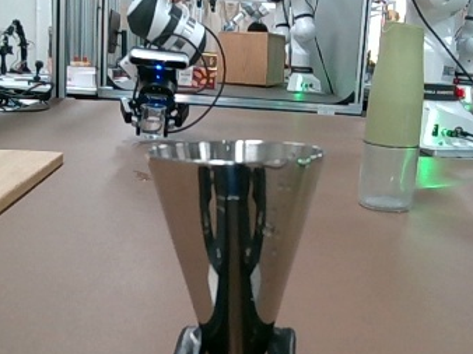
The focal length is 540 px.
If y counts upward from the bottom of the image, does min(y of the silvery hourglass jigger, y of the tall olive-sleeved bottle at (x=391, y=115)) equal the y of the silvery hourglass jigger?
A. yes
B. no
A.

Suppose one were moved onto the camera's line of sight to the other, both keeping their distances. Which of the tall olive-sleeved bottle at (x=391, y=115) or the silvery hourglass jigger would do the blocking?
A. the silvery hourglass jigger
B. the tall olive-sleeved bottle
A.

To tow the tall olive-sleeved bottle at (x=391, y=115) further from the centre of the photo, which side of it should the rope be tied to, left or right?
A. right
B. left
A.

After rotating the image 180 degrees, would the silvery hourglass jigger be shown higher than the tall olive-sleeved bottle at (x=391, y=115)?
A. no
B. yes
B.

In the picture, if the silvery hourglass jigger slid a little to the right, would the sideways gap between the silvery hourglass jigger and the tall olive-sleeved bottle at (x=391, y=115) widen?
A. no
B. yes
A.

